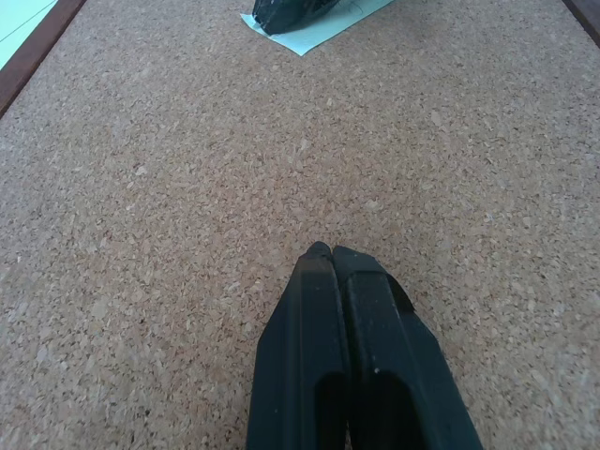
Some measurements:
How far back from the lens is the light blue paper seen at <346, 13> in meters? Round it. 0.18 metres
